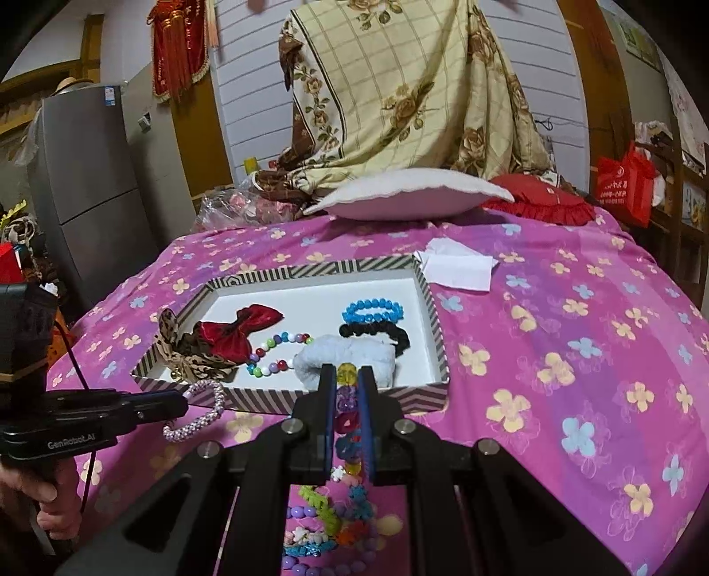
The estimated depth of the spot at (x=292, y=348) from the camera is 29.4 centimetres.
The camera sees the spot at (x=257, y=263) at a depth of 53.3 centimetres.
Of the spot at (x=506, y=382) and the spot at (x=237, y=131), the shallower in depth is the spot at (x=506, y=382).
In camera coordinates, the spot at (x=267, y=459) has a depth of 6.5 centimetres.
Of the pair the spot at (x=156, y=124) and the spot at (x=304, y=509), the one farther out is the spot at (x=156, y=124).
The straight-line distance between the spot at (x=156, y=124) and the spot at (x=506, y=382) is 201.4 centimetres.
